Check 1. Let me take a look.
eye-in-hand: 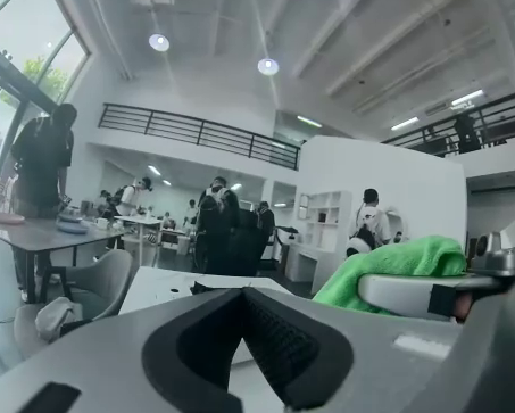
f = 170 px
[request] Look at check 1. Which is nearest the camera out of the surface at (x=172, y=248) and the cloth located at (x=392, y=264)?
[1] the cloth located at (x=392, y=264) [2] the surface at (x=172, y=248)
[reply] 1
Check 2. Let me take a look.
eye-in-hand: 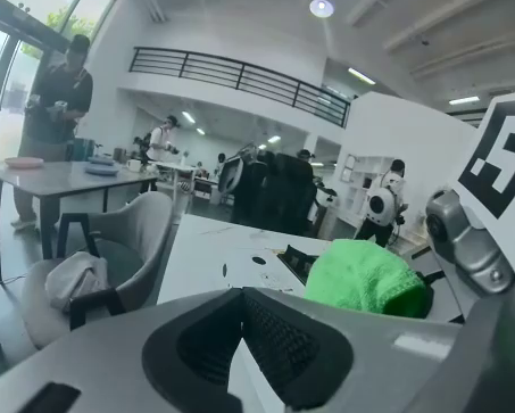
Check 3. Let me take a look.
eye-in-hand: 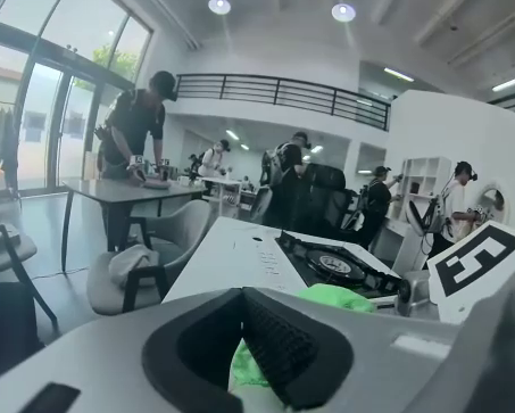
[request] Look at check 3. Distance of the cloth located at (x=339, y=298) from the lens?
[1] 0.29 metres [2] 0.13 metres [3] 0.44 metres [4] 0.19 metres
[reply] 2
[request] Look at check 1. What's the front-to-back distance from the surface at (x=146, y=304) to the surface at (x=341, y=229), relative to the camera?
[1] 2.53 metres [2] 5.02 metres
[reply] 1
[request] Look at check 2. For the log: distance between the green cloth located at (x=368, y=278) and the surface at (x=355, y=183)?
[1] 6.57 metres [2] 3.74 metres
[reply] 2
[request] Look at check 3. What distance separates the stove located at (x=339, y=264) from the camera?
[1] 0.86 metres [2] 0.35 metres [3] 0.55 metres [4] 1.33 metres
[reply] 2
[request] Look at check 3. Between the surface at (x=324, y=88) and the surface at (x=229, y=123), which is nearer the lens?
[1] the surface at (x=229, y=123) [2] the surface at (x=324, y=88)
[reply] 2
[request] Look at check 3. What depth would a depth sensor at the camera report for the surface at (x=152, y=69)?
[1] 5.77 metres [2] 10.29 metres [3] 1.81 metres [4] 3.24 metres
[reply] 4
